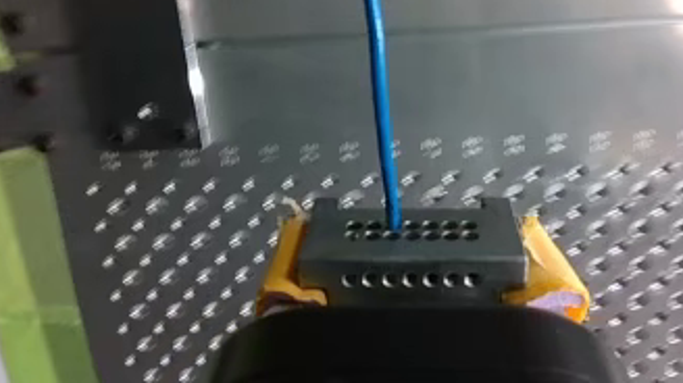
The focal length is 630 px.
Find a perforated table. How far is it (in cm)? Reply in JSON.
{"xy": [631, 227], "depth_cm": 30.9}
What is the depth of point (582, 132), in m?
0.297
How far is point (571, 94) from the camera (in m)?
0.292
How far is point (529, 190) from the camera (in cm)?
30.6
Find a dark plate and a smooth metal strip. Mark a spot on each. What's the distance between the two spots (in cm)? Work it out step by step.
Dark plate: pixel (128, 40), depth ≈ 29.4 cm
Smooth metal strip: pixel (496, 80), depth ≈ 29.2 cm
Gap across the image ≈ 17.3 cm
Depth gap = 29.4 - 29.2 = 0.2 cm
Distance = √(gap across the image² + depth gap²) = √(17.3² + 0.2²) = 17.3 cm
